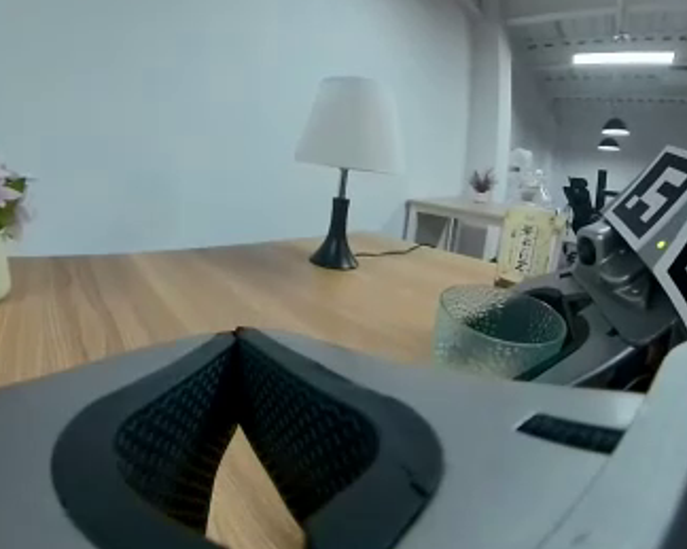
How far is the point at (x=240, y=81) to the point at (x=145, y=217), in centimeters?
65.9
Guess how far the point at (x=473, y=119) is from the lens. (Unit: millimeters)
2801
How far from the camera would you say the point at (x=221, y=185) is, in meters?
1.162
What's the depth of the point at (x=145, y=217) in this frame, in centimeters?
98.0
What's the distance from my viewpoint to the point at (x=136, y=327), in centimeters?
31.1
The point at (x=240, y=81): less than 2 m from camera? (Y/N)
Y
